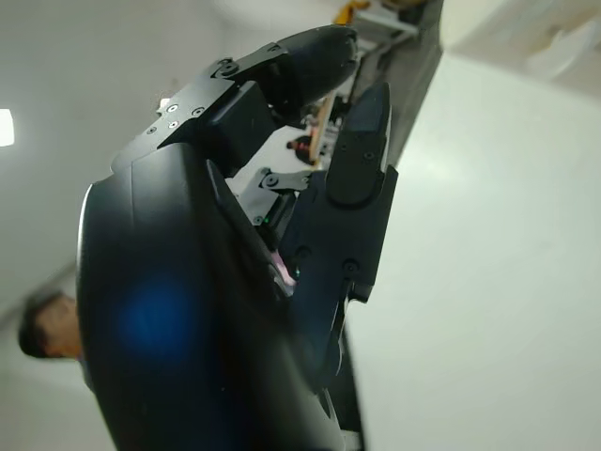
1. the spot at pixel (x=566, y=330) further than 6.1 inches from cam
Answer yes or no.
Yes
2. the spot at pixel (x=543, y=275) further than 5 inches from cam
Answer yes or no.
Yes
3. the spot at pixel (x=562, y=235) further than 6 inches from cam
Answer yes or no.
Yes
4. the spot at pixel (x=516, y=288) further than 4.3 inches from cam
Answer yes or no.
Yes
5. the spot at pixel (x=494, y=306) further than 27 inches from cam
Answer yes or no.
No
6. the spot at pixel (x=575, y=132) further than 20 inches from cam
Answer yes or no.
No
